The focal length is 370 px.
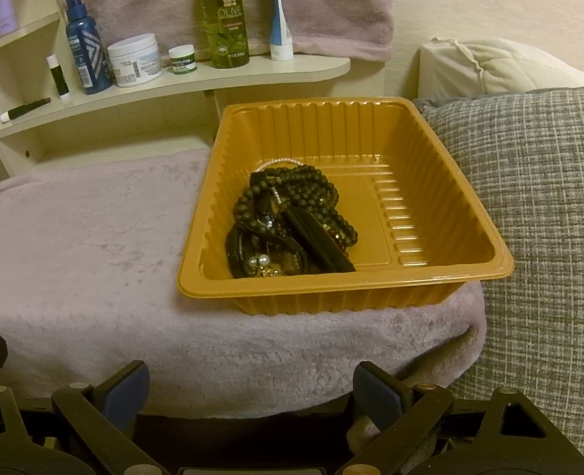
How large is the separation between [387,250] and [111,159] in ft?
1.26

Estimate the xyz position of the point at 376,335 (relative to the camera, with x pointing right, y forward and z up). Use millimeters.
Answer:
(67, 276, -74)

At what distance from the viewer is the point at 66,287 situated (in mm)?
292

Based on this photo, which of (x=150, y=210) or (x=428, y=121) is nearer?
(x=150, y=210)

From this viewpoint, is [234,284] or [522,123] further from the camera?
[522,123]

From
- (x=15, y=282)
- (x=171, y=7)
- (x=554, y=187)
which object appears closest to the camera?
(x=554, y=187)

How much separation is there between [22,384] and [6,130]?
1.134ft

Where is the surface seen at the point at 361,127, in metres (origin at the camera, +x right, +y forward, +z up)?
(0.080, 0.405, 0.125)

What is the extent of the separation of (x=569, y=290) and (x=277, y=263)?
9.43 inches

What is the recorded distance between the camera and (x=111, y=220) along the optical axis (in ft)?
1.18

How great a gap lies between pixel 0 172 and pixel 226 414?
608mm

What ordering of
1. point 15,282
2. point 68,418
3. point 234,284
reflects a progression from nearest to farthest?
point 68,418
point 234,284
point 15,282

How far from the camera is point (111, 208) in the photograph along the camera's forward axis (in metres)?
0.37

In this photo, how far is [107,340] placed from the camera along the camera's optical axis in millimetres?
276

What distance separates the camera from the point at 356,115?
0.40 metres

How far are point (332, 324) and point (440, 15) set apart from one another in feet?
1.50

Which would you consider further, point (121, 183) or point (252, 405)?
point (121, 183)

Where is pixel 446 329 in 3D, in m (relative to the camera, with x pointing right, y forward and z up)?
(0.126, 0.274, -0.070)

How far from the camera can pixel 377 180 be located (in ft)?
1.28

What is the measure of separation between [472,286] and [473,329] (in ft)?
0.11

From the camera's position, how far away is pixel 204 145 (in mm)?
470

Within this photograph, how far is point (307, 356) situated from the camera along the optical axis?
0.951 feet

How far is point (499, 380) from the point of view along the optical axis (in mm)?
277
